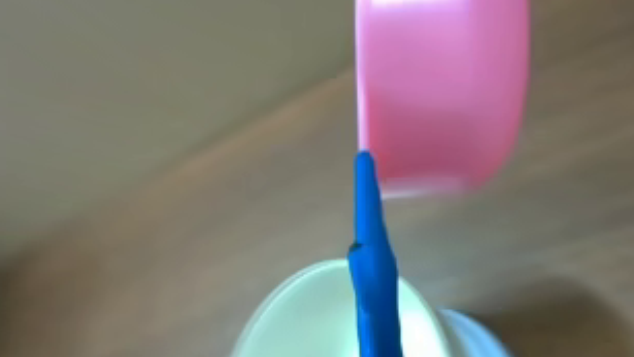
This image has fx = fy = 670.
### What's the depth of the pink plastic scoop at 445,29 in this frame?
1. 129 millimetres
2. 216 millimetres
1

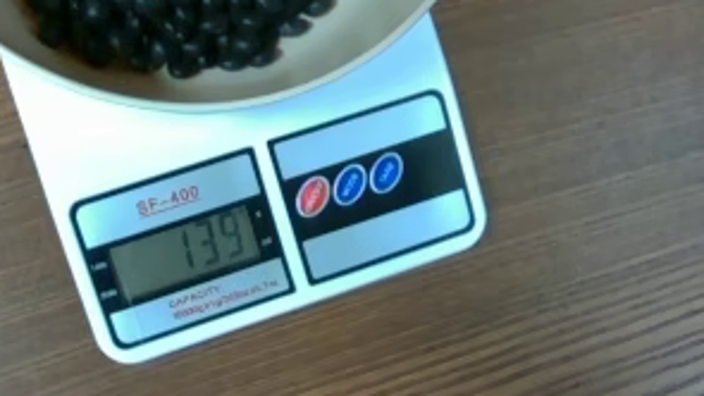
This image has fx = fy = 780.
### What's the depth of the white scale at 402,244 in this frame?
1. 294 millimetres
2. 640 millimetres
1

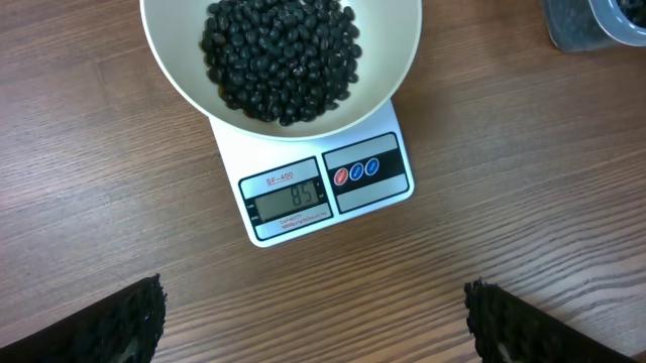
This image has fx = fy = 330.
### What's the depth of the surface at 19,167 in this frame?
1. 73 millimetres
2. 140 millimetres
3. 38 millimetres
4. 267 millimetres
4

